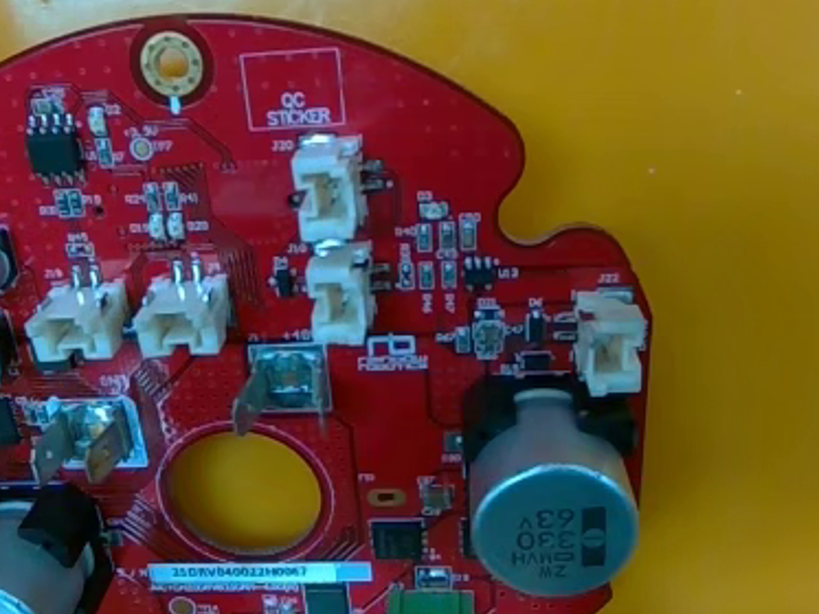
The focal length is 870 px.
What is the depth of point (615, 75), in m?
0.09
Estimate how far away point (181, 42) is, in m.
0.08
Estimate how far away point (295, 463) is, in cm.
10.5
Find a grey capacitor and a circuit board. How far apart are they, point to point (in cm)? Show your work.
Grey capacitor: pixel (541, 503), depth ≈ 8.1 cm
Circuit board: pixel (135, 172), depth ≈ 8.6 cm
Offset across the image ≈ 5.1 cm
Depth offset = 8.6 - 8.1 = 0.5 cm
Straight-line distance = sqrt(offset across the image^2 + depth offset^2) = sqrt(5.1^2 + 0.5^2) = 5.1 cm
